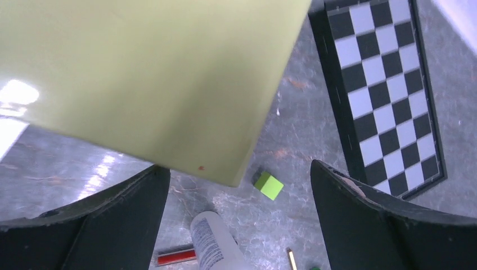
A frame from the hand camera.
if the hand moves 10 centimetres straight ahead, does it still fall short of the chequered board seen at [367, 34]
Yes.
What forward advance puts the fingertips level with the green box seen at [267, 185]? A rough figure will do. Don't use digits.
Seven centimetres.
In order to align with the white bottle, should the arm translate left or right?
Left.
